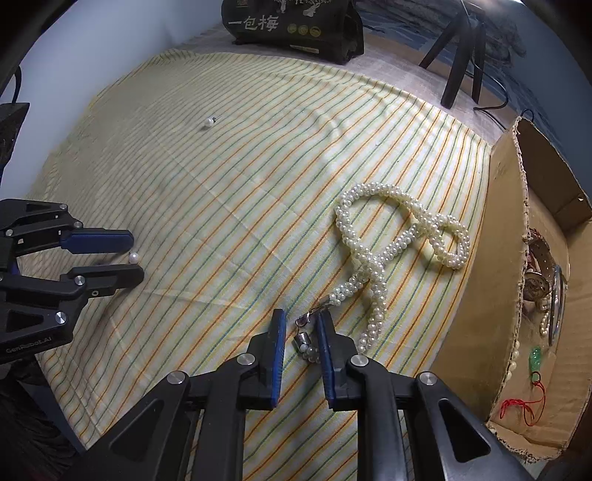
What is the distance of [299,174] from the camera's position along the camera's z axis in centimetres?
14.6

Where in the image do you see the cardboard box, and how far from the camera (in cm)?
[477,295], 9.5 cm

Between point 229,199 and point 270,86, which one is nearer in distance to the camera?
point 229,199

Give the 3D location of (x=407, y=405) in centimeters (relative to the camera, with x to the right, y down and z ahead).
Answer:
(3.9, 5.2, 6.1)

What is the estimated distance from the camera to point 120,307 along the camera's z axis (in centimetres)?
12.1

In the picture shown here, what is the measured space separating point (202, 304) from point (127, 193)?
0.420 feet

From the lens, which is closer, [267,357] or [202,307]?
[267,357]

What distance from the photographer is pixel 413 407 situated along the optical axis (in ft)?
0.193

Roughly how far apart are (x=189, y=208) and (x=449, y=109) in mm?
304

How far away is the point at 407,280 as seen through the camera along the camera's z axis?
122mm

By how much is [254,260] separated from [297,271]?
25 millimetres

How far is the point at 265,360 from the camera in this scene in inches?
3.18

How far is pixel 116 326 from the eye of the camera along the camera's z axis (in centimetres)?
11.7

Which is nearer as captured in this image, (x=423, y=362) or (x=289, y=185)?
(x=423, y=362)

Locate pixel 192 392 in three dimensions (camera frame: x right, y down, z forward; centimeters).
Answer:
(-3.7, 4.7, 6.3)

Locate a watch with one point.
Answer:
(536, 281)

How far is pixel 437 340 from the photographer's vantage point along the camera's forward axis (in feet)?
0.362

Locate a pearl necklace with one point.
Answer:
(399, 236)

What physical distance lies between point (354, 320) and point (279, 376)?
0.056 meters

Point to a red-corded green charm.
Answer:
(535,361)

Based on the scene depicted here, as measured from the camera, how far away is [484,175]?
0.150 meters
